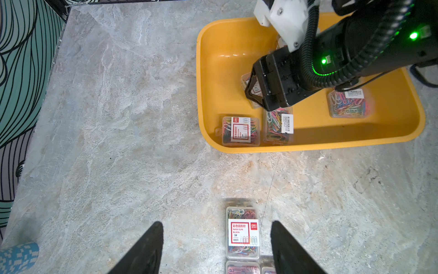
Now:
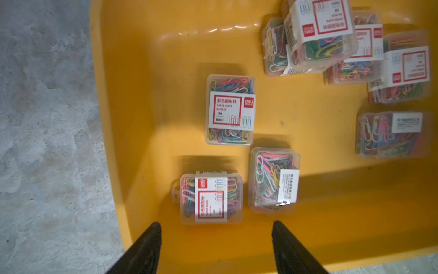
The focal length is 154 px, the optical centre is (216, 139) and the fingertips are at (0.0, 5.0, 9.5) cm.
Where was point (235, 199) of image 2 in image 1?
[255, 133]
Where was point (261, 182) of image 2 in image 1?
[270, 122]
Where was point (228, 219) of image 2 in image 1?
[251, 141]
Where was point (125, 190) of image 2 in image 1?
[204, 106]
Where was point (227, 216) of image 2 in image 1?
[250, 139]
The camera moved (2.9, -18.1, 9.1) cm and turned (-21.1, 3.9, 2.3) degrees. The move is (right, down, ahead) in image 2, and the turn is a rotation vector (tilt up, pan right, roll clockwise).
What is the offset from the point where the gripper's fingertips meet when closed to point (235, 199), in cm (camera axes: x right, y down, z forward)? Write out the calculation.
In image 1: (255, 133)
Lens distortion: small
Corrected for the turn = (255, 133) rotated by (21.1, -3.9, -2.3) degrees = (245, 72)
Shift in y = 72 − 199 = -127 px
Pixels from centre = 72 − 139 = -67 px
Depth = (focal length × move down − pixels from centre × move ahead) / shift = (154 × (-18.1) − (-67) × 9.1) / (-127) = (-2787.4 − (-609.7)) / (-127) = -2177.7 / (-127) = 17.1 cm
Right of the camera ≈ 2.2 cm
Down from the camera ≈ 6.3 cm
From the fingertips = (right, down, depth) − fingertips = (2.2, 6.3, 17.1) − (0.0, 5.0, 9.5) = (2.2, 1.3, 7.6) cm
Would the fingertips close on that exact spot? no
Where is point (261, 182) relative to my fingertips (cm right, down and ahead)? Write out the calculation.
In image 1: (270, 122)
Lens distortion: small
Corrected for the turn = (270, 122) rotated by (21.1, -3.9, -2.3) degrees = (262, 58)
Shift in y = 58 − 182 = -124 px
Pixels from centre = 58 − 139 = -81 px
Depth = (focal length × move down − pixels from centre × move ahead) / shift = (154 × (-18.1) − (-81) × 9.1) / (-124) = (-2787.4 − (-737.1)) / (-124) = -2050.3 / (-124) = 16.5 cm
Right of the camera ≈ 4.9 cm
Down from the camera ≈ 4.3 cm
From the fingertips = (right, down, depth) − fingertips = (4.9, 4.3, 16.5) − (0.0, 5.0, 9.5) = (4.9, -0.7, 7.0) cm
Would the fingertips close on that exact spot? no
